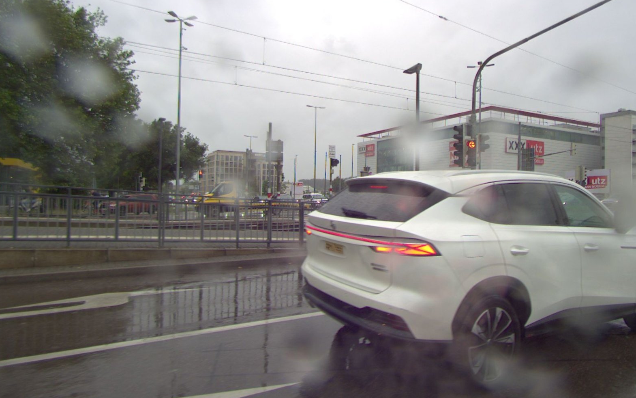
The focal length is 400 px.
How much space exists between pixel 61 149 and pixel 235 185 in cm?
1476

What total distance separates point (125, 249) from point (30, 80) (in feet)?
99.5

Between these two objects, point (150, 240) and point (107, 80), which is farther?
point (107, 80)

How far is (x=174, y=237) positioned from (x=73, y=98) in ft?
98.5

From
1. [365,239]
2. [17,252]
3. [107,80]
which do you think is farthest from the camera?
[107,80]

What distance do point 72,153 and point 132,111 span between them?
6.63 m

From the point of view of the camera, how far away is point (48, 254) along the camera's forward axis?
6.43 m

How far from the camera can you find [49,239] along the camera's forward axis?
673 centimetres

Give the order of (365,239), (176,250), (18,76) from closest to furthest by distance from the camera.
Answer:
1. (365,239)
2. (176,250)
3. (18,76)

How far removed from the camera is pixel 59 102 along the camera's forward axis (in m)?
29.7

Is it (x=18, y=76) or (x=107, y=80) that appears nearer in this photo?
(x=18, y=76)

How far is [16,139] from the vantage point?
29.8 m

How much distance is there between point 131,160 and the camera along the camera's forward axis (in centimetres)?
5012

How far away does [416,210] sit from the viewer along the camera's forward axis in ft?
9.32

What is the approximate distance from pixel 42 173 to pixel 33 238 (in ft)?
97.8

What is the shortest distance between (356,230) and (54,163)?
36.3 meters

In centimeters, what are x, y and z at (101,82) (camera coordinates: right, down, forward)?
(-1707, -881, 3166)

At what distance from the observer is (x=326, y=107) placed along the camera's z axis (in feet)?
68.0

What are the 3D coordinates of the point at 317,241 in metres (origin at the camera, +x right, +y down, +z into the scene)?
(0.00, 0.36, 3.57)

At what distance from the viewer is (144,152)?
5091 cm

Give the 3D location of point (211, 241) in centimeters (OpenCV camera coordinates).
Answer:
(-209, 81, 799)

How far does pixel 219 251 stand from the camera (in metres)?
7.74
